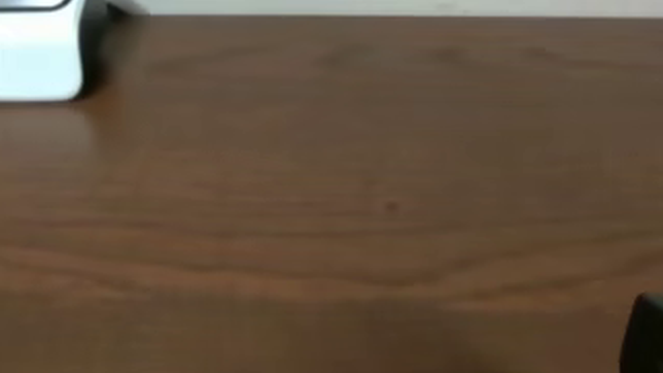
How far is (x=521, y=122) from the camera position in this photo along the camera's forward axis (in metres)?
0.448

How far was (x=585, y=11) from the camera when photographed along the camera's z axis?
601 mm

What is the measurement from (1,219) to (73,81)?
0.129m

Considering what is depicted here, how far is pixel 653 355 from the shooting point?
94 millimetres

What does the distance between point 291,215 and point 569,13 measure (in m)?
0.371

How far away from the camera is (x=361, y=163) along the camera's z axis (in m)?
0.409

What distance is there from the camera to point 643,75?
0.502m

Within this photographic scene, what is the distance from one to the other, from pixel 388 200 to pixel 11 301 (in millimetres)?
202

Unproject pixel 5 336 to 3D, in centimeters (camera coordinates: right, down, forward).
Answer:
(-14.9, 6.9, 30.0)

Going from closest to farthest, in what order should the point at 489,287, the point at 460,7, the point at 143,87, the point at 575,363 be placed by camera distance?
the point at 575,363 → the point at 489,287 → the point at 143,87 → the point at 460,7

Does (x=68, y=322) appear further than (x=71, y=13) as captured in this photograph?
No

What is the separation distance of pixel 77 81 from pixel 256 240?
0.199 meters

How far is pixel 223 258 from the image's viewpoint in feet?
1.121

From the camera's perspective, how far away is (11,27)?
17.01 inches

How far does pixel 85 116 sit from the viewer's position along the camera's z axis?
448mm

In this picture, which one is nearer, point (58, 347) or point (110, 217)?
point (58, 347)

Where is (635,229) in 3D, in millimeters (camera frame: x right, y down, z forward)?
(157, 21, 365)

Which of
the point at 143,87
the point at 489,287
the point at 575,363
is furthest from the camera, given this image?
the point at 143,87

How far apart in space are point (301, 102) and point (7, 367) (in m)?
0.255

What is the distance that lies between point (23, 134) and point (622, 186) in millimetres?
374

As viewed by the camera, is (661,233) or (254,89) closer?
(661,233)

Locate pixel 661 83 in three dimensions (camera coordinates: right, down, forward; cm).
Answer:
(23.5, -7.5, 49.1)

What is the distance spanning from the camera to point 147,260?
13.36 inches
